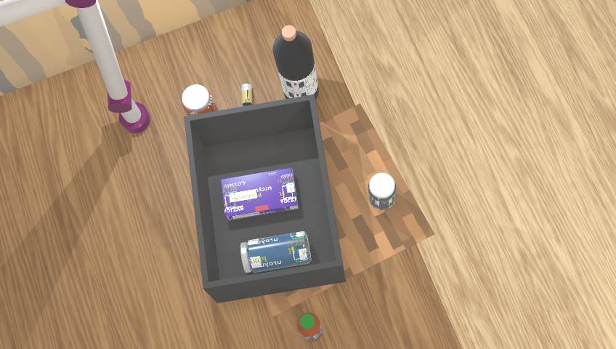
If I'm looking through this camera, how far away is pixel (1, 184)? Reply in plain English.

2.16 m from the camera.

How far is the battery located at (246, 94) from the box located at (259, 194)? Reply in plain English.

Around 0.26 m, point to point.

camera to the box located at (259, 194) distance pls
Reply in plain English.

The box located at (259, 194) sits about 2.05 m away.

